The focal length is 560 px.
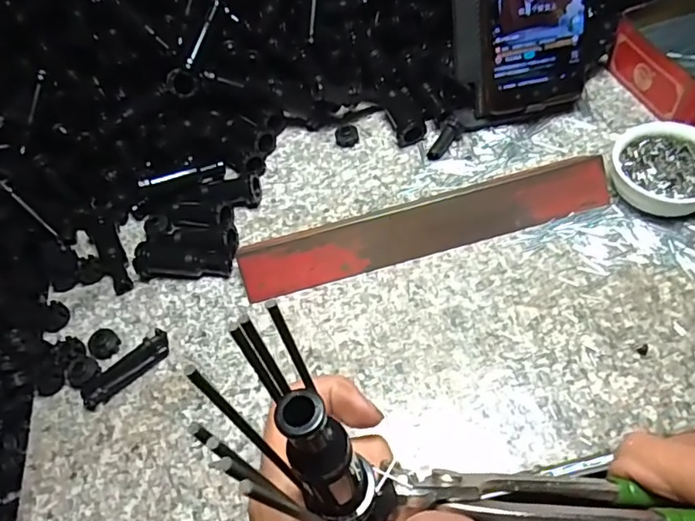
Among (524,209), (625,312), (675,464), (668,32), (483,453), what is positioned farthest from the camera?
(668,32)

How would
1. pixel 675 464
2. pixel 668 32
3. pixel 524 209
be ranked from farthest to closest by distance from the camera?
pixel 668 32 → pixel 524 209 → pixel 675 464

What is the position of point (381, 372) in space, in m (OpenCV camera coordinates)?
(0.021, 0.069, 0.341)

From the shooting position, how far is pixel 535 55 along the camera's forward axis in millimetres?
414

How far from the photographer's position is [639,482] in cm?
22.3

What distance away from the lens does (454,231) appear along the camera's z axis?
0.391m

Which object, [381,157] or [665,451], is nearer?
[665,451]

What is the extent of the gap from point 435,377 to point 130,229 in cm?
26.4

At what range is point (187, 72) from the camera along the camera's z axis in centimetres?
44.9

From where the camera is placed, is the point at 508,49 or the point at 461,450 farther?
the point at 508,49

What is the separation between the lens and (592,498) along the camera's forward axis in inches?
8.77

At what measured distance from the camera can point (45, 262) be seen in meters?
0.416

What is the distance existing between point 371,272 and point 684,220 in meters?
0.215

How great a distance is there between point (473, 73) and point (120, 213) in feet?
0.967

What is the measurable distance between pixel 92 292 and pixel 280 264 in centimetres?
14.5

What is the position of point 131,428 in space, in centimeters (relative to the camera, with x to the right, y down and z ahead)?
(-13.3, 10.3, 34.3)

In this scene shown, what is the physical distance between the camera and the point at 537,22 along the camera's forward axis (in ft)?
1.320

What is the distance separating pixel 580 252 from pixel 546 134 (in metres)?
0.116

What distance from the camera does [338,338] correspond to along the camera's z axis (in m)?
0.359

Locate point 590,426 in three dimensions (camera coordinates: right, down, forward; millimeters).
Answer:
(135, 92, 307)

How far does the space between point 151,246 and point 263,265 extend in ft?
0.319

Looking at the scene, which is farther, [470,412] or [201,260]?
[201,260]

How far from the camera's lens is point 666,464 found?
0.215 m
